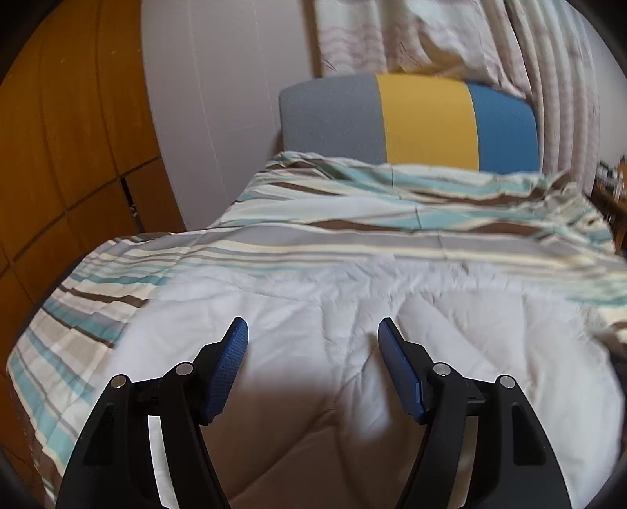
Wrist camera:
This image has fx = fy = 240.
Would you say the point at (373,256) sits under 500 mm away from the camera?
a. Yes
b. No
a
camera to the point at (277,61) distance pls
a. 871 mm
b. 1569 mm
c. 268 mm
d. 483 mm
a
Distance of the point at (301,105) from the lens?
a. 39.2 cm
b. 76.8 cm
b
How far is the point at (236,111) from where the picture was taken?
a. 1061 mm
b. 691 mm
a
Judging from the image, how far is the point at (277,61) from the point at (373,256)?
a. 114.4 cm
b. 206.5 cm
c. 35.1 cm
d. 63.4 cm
a
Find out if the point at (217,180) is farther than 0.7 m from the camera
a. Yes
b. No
a
